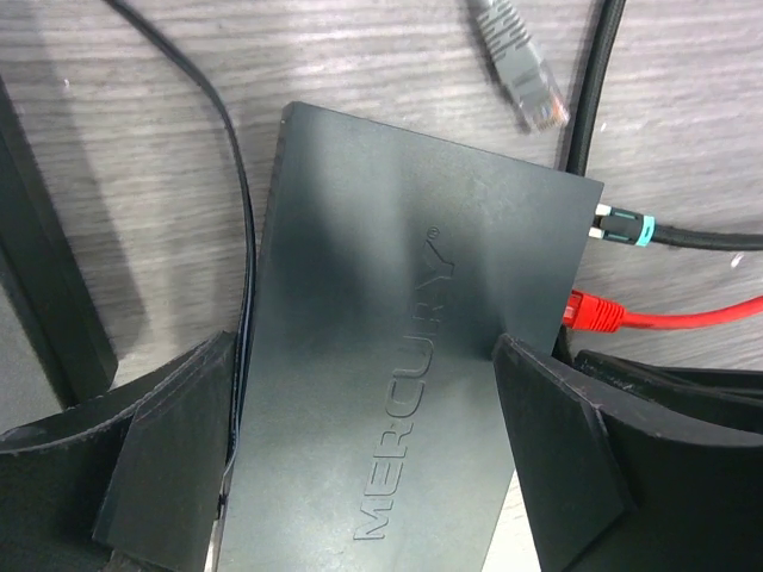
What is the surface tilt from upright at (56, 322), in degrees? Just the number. 4
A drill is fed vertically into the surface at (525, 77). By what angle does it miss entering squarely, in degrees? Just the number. 38
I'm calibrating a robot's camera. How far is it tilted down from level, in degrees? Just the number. 68
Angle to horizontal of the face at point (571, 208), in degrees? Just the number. 1
